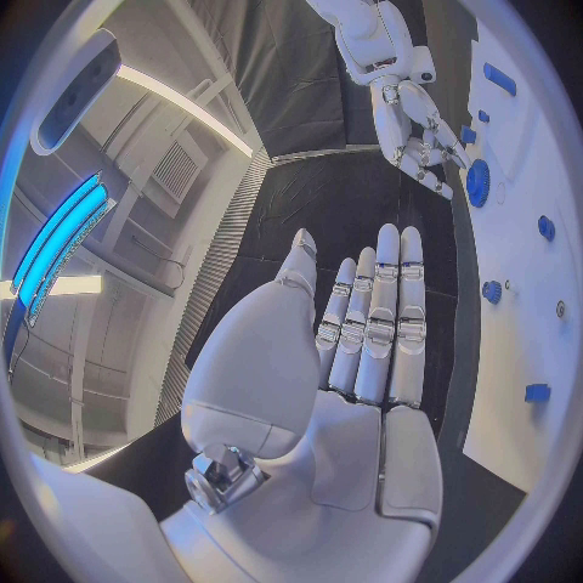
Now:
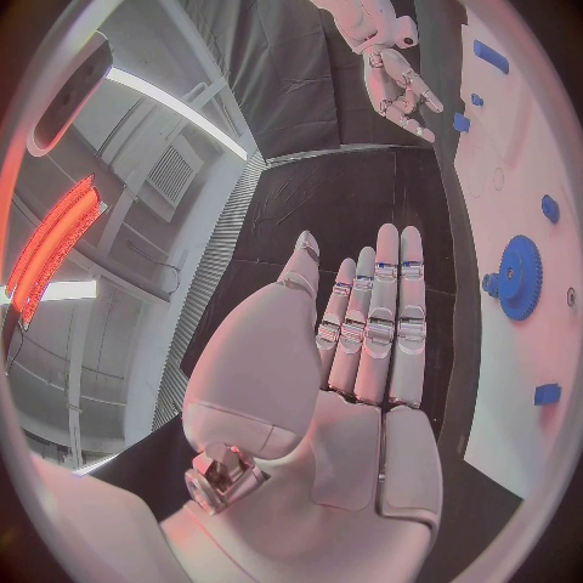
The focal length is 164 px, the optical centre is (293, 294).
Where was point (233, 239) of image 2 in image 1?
[238, 237]
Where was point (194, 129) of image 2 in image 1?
[199, 125]
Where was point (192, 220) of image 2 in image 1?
[197, 216]
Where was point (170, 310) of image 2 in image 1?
[174, 305]
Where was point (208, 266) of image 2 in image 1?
[212, 262]
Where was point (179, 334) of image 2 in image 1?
[183, 329]
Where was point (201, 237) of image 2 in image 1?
[205, 233]
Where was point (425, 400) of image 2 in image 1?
[425, 399]
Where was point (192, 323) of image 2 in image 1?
[197, 319]
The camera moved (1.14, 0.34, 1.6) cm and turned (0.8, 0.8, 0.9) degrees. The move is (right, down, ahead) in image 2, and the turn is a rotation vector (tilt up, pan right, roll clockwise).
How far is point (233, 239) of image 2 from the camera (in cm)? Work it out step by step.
In image 1: (238, 237)
Lens distortion: too large to triangulate
Depth by eye ≈ 125.5 cm
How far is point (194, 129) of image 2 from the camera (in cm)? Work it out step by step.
In image 1: (199, 125)
Lens distortion: too large to triangulate
Depth by eye ≈ 162.7 cm
